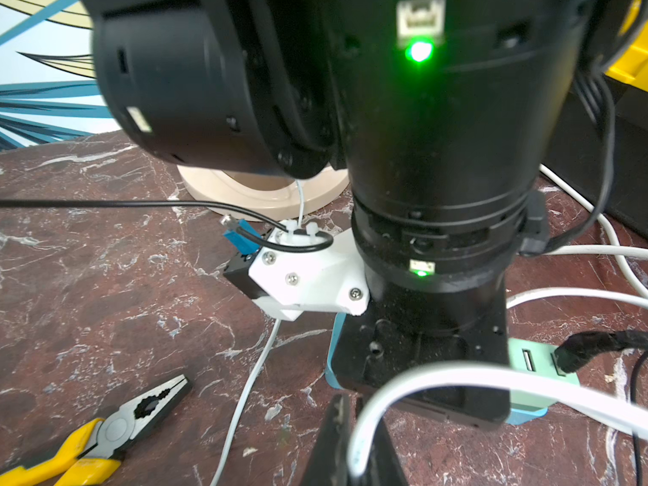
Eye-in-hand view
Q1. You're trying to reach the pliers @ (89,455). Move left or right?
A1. left

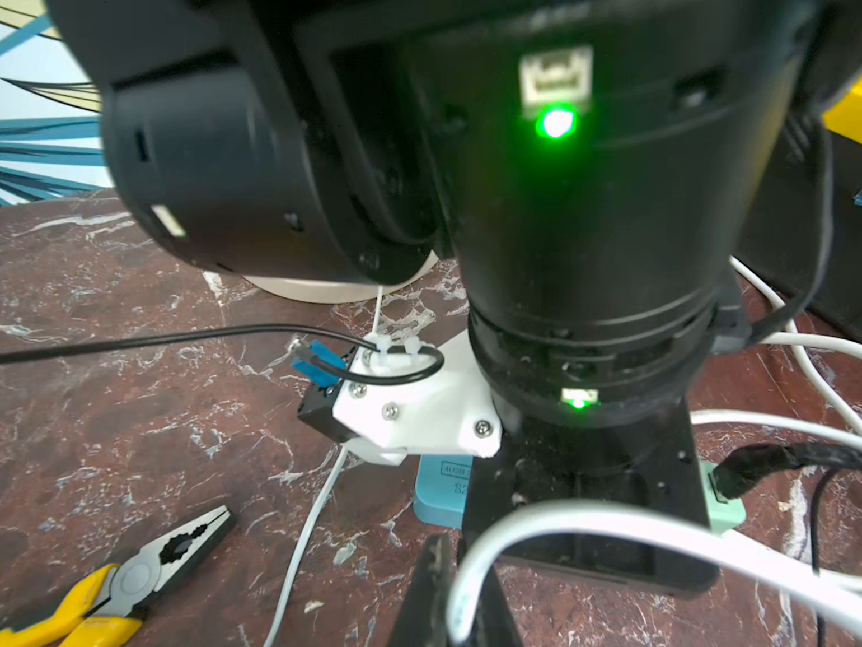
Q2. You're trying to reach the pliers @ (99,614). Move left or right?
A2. left

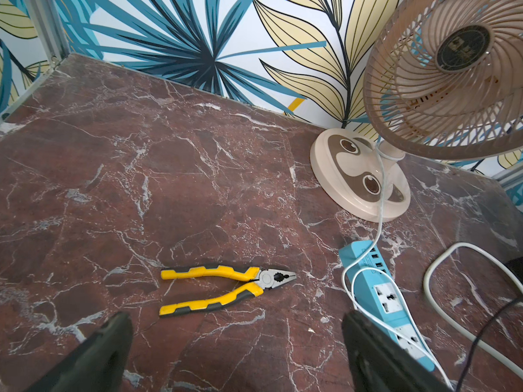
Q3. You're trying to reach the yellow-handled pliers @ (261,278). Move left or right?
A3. right

